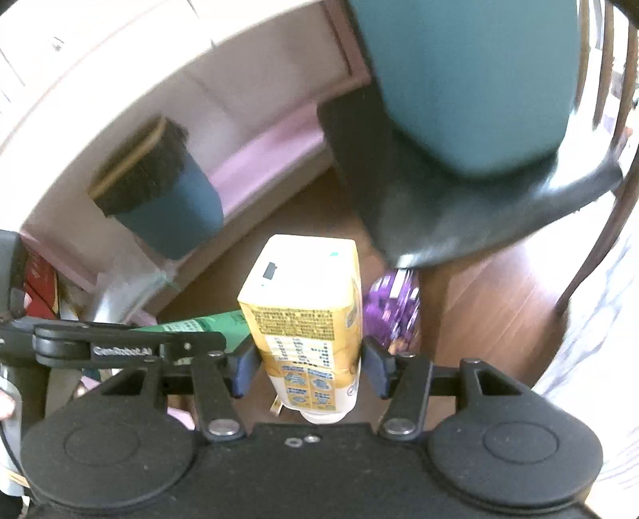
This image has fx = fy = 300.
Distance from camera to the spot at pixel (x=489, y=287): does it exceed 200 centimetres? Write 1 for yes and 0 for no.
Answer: 0
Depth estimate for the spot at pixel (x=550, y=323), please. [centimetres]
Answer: 50.6
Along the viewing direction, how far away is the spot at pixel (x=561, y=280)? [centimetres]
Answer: 53.9
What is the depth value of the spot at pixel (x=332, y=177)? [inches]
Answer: 41.3
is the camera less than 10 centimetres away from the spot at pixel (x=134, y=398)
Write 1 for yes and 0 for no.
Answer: 1
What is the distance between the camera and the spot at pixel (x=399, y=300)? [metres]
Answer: 0.620
